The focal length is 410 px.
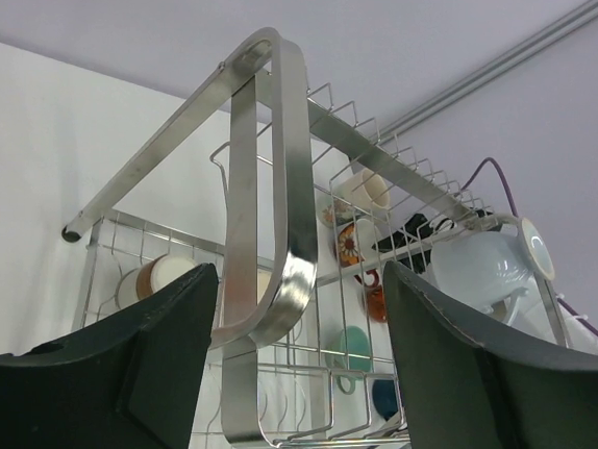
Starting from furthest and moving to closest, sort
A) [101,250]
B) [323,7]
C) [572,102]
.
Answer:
[572,102]
[323,7]
[101,250]

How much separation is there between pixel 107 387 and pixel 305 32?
70.1cm

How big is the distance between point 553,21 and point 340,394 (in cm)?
83.9

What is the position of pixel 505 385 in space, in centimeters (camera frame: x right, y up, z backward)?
(3.1, -2.4, -6.1)

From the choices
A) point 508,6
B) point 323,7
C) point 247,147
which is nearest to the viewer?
point 247,147

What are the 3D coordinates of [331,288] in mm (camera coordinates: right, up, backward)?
(67, -130, -840)

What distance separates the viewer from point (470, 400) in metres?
0.074

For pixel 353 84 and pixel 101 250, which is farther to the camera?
pixel 353 84

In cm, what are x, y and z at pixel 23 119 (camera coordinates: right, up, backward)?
(-36.4, 13.9, -52.7)

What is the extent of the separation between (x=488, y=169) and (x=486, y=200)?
0.070 m

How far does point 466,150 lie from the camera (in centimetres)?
93.6

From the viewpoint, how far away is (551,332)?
1.388ft

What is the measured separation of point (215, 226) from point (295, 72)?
1.574 ft

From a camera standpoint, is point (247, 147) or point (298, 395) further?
point (298, 395)

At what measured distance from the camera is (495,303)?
419 millimetres

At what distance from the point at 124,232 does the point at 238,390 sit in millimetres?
397

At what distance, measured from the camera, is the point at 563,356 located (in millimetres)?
67

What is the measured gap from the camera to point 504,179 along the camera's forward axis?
2.823ft

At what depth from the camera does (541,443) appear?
57mm

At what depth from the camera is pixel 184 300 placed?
11.0 centimetres

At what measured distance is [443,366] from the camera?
0.286ft

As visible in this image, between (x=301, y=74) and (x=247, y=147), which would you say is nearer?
(x=301, y=74)

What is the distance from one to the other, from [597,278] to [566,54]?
17.49 inches
